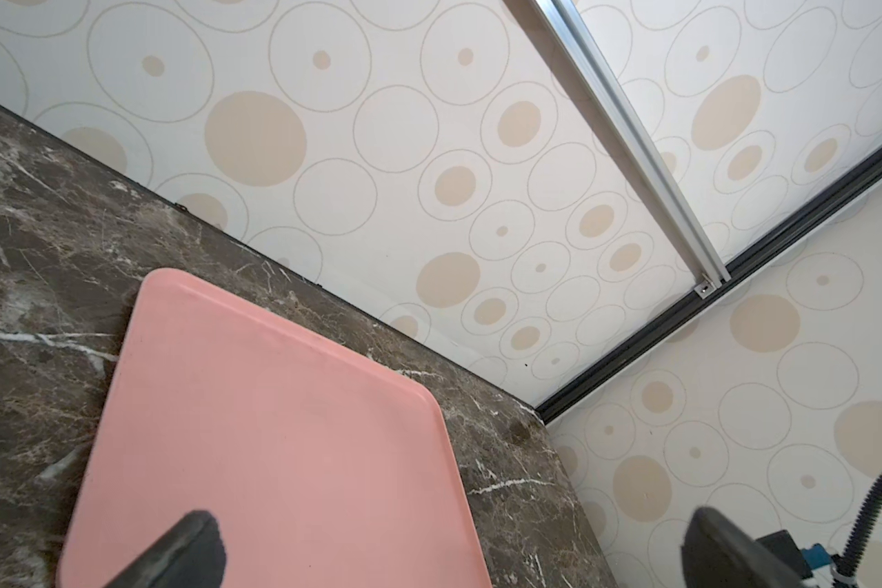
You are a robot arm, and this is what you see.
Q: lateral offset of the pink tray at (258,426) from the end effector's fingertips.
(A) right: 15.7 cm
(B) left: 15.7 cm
B
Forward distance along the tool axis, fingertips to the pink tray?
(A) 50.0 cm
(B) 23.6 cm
B
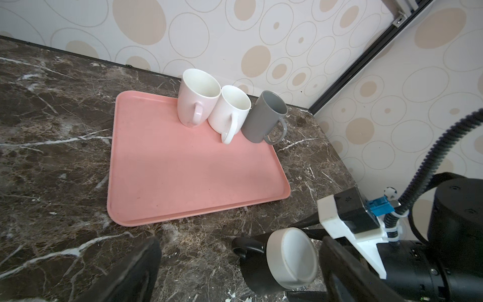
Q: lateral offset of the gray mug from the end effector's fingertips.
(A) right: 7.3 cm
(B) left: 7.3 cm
A
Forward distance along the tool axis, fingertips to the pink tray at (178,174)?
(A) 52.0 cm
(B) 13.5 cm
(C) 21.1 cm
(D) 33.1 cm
C
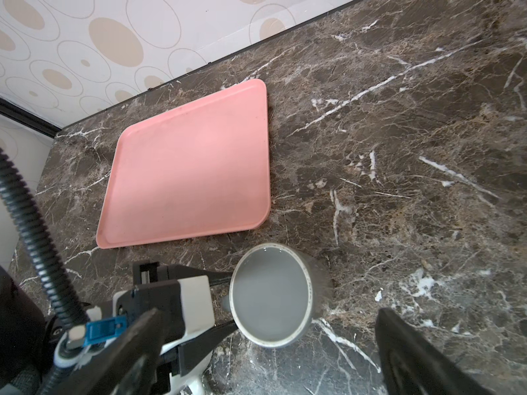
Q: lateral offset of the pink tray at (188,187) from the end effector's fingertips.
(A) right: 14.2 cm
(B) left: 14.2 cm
B
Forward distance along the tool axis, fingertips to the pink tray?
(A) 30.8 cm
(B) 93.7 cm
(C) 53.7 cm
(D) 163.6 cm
A
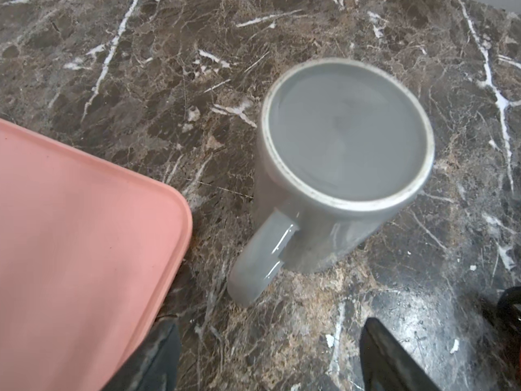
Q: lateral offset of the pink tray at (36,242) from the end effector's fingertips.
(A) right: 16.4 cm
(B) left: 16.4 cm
B
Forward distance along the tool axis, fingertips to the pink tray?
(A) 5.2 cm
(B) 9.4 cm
B
